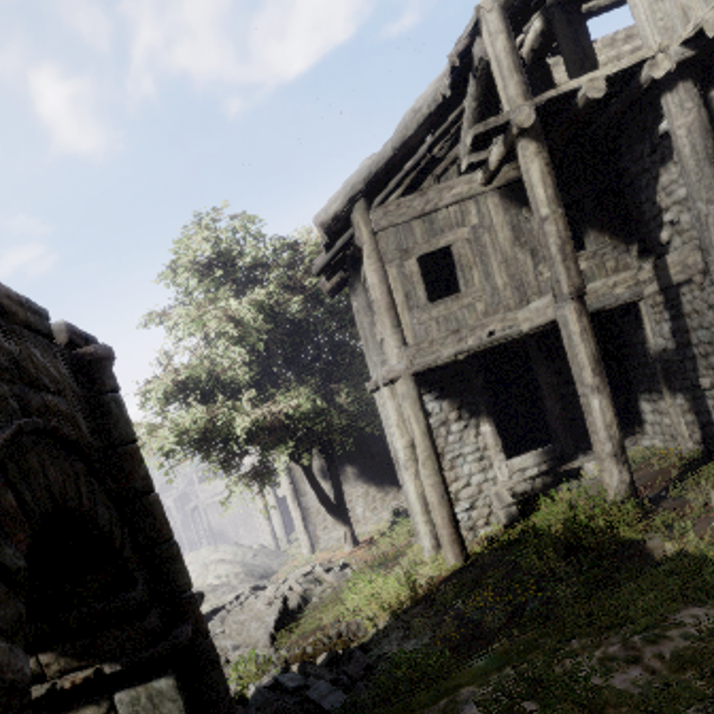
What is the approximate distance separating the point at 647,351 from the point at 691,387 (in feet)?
5.12

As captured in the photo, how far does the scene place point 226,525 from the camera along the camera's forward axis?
6121 cm

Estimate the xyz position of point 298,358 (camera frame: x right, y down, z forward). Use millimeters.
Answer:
(-2230, 223, 24871)

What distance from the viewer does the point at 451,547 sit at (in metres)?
13.1

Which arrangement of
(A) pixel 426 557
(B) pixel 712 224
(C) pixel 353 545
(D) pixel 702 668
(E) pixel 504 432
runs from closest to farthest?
(D) pixel 702 668 → (B) pixel 712 224 → (A) pixel 426 557 → (E) pixel 504 432 → (C) pixel 353 545

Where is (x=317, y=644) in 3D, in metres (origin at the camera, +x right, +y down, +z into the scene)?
(-0.70, 5.10, 11.28)

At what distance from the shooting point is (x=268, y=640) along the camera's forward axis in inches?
569

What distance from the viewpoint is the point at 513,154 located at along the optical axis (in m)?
13.3

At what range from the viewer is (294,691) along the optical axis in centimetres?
964

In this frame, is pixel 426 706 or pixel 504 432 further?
pixel 504 432

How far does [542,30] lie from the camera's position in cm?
1514

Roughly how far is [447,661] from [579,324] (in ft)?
18.2

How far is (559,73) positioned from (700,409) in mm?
9829

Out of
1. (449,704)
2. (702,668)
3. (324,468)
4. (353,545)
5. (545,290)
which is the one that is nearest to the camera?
(702,668)

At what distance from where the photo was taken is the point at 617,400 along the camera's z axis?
51.8ft

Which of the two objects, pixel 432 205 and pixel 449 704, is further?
pixel 432 205

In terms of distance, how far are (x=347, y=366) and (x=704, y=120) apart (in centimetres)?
1500

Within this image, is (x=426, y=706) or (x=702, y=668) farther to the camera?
(x=426, y=706)

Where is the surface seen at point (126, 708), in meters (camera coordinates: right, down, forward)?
(-2.49, 3.80, 6.57)

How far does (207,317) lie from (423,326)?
9.47 m

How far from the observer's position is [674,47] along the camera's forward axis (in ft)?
36.8

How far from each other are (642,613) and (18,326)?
21.1ft

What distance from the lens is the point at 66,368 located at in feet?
23.3
